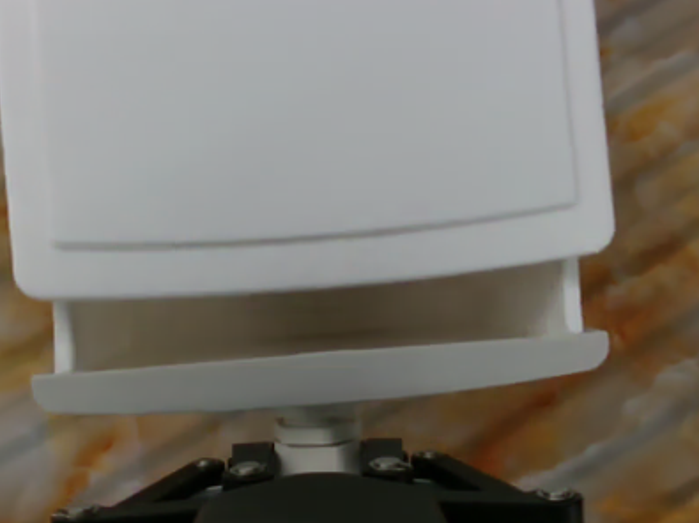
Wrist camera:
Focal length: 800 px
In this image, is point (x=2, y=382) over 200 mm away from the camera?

Yes.

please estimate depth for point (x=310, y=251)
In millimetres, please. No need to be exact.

About 222 mm.

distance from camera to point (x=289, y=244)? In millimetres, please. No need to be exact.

About 221 mm.

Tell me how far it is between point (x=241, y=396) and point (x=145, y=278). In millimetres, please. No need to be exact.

About 42 mm.

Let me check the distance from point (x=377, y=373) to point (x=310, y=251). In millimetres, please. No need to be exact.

About 38 mm.

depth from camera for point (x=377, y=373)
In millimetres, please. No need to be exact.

About 216 mm.

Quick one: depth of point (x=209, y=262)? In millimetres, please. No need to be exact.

About 219 mm.

